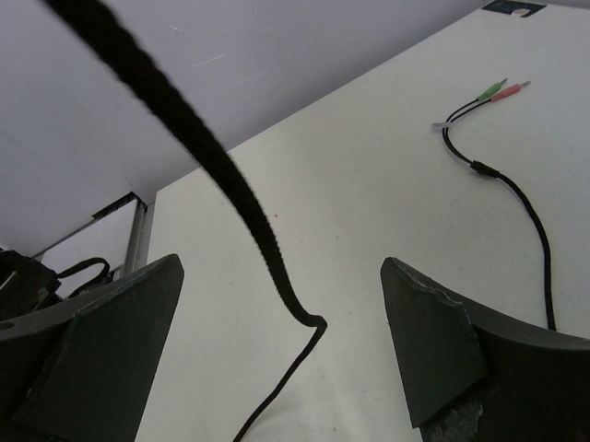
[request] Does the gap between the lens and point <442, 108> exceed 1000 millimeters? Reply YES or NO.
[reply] NO
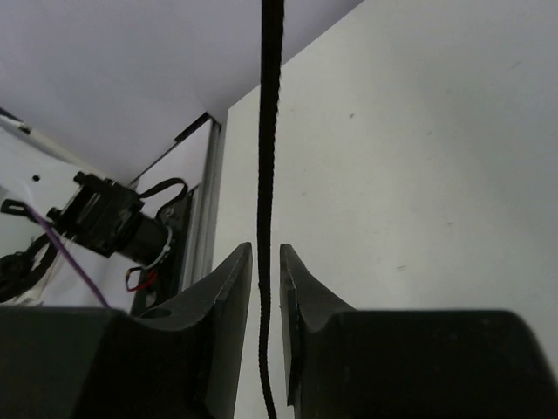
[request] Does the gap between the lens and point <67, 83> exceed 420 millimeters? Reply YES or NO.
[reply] YES
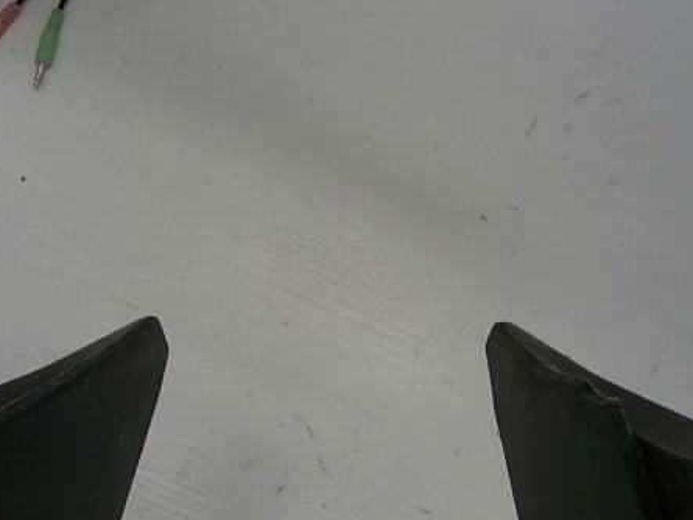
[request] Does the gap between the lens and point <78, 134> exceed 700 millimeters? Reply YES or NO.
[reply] NO
